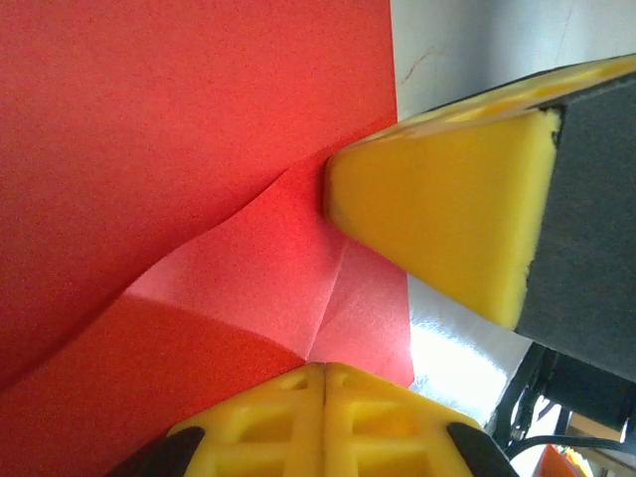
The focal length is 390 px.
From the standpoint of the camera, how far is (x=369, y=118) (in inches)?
3.40

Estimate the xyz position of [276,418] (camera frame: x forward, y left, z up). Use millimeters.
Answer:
(72, 8, -33)

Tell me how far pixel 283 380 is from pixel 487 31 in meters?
0.12

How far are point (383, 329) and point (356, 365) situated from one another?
1.4 cm

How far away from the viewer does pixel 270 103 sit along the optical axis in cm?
6.6

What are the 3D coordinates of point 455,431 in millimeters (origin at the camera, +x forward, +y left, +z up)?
(61, -22, -31)

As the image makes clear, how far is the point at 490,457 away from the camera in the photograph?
0.06 m

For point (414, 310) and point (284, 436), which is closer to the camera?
point (284, 436)

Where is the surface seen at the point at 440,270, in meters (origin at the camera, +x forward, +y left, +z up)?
(0.064, -0.020, -0.005)

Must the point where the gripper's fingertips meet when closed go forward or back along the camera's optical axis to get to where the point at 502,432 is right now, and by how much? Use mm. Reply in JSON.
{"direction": "forward", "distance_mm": 197}

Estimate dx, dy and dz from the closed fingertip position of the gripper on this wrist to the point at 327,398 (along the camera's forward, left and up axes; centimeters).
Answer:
(-2.1, 0.0, 0.5)

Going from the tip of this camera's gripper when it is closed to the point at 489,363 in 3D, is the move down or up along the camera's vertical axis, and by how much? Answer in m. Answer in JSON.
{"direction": "down", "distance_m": 0.038}

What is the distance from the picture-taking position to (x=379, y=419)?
72 millimetres

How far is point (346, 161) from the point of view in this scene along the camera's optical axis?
72 millimetres

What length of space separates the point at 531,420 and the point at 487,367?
146mm

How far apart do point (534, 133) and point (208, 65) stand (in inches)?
1.84

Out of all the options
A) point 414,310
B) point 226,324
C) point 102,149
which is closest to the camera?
point 102,149

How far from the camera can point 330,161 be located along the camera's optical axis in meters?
0.08

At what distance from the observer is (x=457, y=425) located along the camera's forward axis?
0.207 feet

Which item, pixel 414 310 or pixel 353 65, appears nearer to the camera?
pixel 353 65

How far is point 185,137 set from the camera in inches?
2.20

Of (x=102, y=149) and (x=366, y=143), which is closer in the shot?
(x=102, y=149)

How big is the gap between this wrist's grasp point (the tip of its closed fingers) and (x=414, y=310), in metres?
0.05

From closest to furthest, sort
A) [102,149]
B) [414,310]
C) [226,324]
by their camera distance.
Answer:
[102,149]
[226,324]
[414,310]

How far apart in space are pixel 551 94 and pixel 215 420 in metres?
0.08

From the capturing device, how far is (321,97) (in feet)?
0.24
